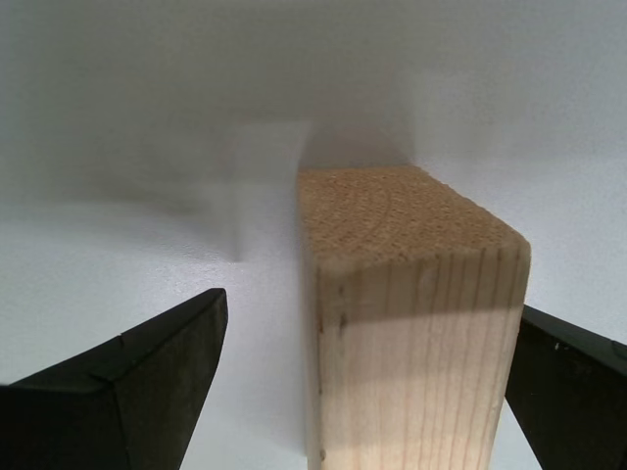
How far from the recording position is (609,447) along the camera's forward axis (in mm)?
64

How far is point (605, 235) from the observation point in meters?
0.132

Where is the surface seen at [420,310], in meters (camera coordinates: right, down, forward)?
(0.016, 0.012, 0.062)

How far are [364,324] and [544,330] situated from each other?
0.141 feet

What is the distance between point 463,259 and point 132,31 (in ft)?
0.311

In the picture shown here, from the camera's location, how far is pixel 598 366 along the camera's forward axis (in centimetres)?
6.6

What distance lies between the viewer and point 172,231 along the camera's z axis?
116mm

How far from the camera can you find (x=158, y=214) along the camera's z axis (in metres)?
0.113

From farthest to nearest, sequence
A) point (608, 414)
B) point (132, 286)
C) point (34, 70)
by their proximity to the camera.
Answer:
point (132, 286)
point (34, 70)
point (608, 414)

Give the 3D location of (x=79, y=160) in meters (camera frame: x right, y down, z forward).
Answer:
(-0.067, -0.022, 0.105)

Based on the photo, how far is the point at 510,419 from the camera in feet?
0.540

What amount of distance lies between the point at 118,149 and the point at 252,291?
5.8 cm

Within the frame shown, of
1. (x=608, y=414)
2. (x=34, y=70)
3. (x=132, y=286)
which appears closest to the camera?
(x=608, y=414)

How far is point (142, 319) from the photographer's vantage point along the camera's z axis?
0.127m

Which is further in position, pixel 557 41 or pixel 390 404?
pixel 557 41

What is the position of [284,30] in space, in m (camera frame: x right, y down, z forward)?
(-0.009, -0.053, 0.097)

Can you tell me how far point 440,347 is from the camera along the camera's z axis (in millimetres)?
66

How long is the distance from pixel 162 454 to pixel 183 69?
0.089 m

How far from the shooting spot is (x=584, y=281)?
13.9cm

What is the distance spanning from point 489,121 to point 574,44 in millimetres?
30

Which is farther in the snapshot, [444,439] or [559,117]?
[559,117]

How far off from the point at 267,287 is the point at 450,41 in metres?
0.091

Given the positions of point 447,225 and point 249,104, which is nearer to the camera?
point 447,225
